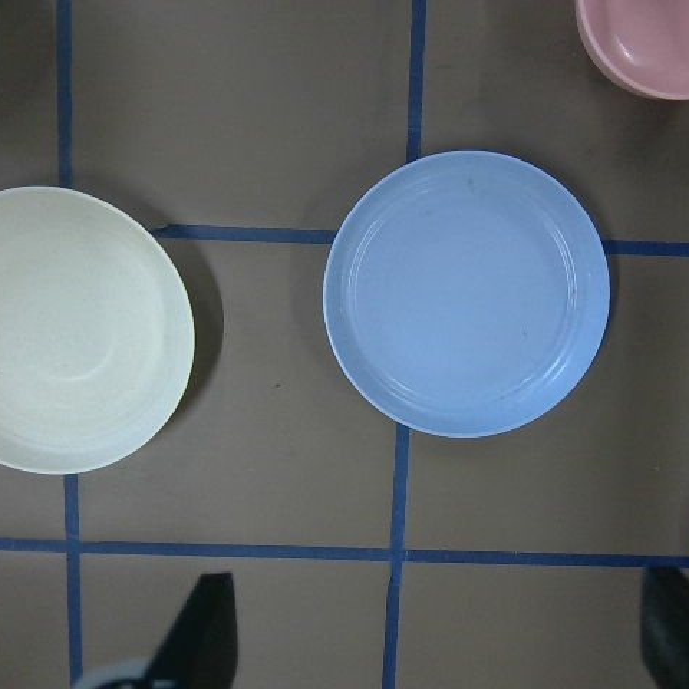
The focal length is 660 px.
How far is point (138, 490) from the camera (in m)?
0.504
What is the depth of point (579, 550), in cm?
52.0
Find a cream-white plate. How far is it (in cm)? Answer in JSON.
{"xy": [58, 322], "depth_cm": 48.1}
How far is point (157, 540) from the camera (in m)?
0.510
